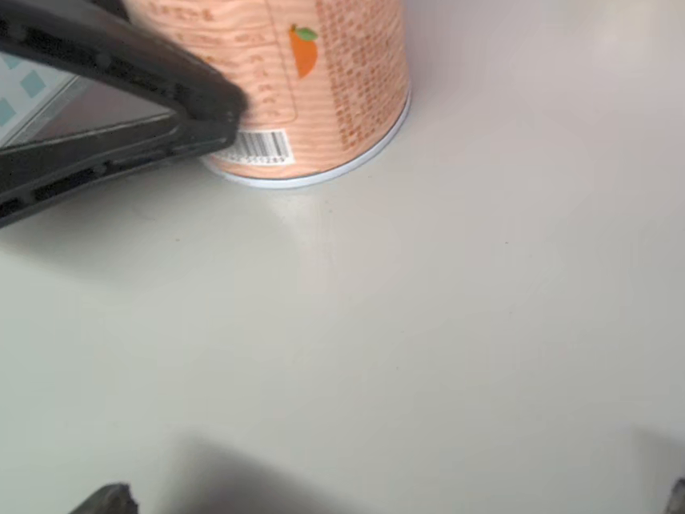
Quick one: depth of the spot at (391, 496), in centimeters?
About 10.9 cm
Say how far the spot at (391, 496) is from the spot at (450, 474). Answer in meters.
About 0.012 m
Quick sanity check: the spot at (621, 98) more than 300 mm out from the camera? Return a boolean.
False
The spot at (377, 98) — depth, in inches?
About 5.8 in
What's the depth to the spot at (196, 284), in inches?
About 5.7 in
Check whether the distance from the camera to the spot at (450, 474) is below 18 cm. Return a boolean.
True
